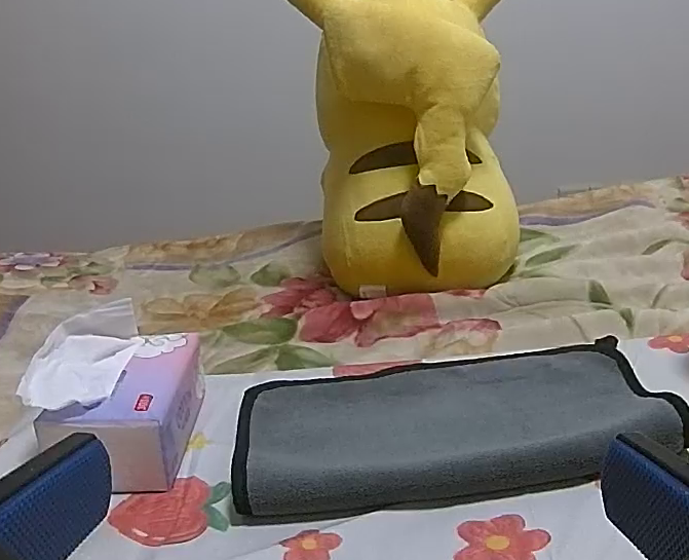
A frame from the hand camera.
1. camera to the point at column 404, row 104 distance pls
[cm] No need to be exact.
80 centimetres.
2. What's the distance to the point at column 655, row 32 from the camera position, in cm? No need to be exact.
175 centimetres.
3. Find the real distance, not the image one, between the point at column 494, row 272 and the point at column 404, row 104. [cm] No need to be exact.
22 centimetres.
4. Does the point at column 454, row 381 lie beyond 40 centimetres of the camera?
Yes.
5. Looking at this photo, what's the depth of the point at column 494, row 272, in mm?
857 millimetres.
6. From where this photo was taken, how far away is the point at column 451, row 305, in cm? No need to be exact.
80 centimetres.
